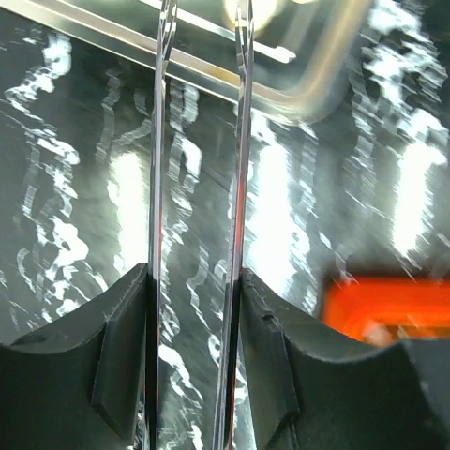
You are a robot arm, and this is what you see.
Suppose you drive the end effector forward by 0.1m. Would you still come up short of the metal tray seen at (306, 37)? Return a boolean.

True

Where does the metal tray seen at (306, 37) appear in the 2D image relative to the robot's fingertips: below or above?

In the 2D image, the metal tray seen at (306, 37) is above the robot's fingertips.

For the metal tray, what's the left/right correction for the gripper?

The horizontal offset in the image from the tool tip to the metal tray is 0.078m to the right.

